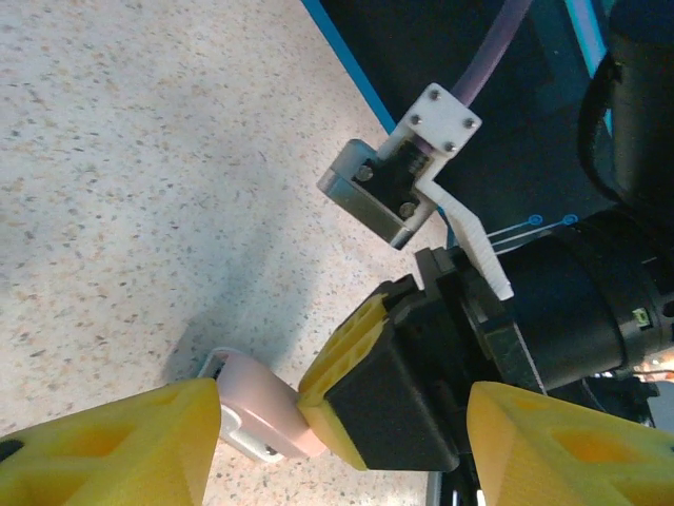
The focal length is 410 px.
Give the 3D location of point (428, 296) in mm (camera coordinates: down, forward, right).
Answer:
(16, 151, 34)

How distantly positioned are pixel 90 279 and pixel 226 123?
133 mm

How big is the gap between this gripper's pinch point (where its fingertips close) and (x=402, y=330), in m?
0.06

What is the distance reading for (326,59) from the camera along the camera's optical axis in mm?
394

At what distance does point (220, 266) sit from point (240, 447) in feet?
0.29

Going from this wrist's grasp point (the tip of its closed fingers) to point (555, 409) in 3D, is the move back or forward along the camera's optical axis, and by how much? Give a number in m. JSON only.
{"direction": "back", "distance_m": 0.019}

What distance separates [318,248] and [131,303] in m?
0.14

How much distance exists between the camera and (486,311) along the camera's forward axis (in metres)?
0.13

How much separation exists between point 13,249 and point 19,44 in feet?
0.29

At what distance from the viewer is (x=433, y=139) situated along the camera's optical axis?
13.0 cm

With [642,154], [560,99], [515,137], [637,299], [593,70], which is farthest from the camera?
[515,137]

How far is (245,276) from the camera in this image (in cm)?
23.1

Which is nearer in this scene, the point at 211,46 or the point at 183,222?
the point at 183,222

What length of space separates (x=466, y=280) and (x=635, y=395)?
23.7 cm

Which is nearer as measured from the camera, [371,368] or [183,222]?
[371,368]

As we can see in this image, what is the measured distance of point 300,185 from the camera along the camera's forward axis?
299 mm

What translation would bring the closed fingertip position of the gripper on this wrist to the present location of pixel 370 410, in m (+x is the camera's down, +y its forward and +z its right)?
(0.024, 0.059, 0.011)

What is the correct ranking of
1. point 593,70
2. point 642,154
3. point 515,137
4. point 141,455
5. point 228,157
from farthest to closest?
point 515,137, point 593,70, point 228,157, point 642,154, point 141,455

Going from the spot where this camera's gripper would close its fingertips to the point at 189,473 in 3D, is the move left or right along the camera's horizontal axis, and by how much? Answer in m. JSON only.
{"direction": "left", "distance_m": 0.030}

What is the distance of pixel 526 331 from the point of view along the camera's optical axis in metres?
0.14

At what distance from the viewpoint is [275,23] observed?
33.7cm

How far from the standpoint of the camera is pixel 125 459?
0.195 ft

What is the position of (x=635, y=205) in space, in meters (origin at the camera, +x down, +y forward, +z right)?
(-0.015, 0.132, 0.097)

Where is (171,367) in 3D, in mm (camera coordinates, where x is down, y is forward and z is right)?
(51, 179, -73)

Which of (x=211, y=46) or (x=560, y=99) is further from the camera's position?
(x=560, y=99)

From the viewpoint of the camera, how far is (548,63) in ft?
1.40

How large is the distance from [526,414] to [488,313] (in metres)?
0.06
